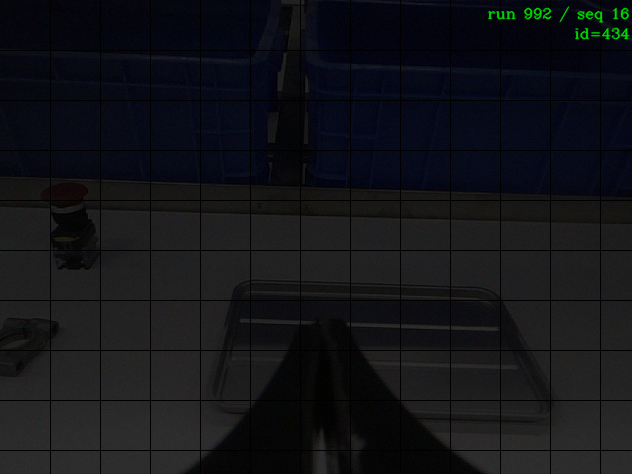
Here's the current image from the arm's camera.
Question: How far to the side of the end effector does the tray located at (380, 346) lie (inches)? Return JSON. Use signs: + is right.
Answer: {"right_in": 1.9}

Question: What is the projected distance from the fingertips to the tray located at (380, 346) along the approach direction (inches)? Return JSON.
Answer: {"estimate_in": 9.0}

